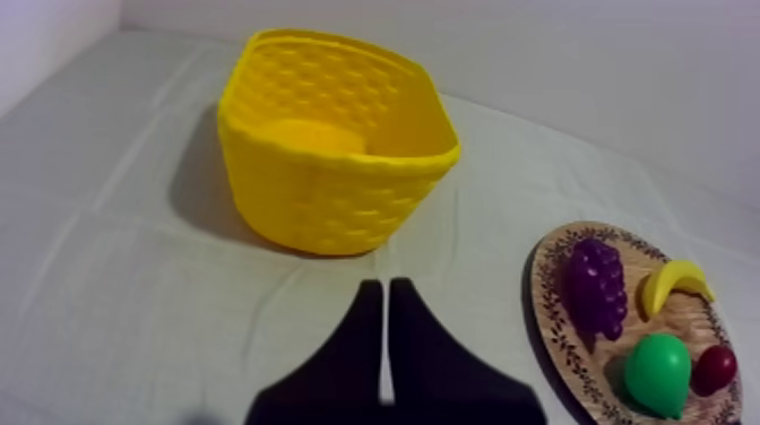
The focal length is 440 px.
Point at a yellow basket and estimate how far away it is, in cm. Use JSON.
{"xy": [338, 138], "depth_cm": 50.1}
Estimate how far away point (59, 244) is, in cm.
29.4
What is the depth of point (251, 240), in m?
0.362
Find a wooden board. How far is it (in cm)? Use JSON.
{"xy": [587, 356], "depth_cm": 34.8}
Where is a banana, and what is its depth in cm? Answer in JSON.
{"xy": [679, 275], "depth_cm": 44.5}
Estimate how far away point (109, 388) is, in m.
0.225
